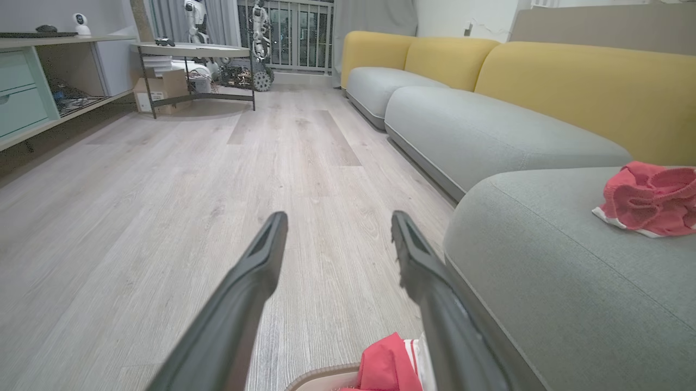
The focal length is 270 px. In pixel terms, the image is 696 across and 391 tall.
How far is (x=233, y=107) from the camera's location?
218.0 centimetres

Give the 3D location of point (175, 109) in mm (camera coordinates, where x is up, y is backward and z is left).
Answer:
(562, -1911, 1246)

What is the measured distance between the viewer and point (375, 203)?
42.02 inches

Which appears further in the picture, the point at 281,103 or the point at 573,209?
the point at 281,103

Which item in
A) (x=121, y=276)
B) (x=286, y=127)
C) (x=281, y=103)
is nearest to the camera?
(x=121, y=276)

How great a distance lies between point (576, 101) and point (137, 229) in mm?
1760

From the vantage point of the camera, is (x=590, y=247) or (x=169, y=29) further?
(x=169, y=29)

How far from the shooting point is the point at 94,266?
683mm

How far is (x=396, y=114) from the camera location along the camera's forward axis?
1569mm

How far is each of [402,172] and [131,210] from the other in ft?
3.676

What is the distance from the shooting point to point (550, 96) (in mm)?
1226

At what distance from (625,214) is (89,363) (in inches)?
38.86

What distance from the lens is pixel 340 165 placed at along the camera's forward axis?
135.6 cm

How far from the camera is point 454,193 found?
104.7 cm

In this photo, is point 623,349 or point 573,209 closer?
point 623,349

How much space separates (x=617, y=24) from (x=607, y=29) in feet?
0.141

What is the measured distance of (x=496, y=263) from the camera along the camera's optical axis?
1.697ft

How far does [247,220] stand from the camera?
911 millimetres

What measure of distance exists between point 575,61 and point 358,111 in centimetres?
153.6

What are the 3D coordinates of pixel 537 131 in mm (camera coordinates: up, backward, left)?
(191, -900, -664)

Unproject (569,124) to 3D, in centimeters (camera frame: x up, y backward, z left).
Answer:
(25.5, -105.4, -91.6)

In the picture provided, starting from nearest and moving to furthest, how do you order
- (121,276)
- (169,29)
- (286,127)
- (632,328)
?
(632,328) → (121,276) → (286,127) → (169,29)

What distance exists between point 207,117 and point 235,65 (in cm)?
131.3
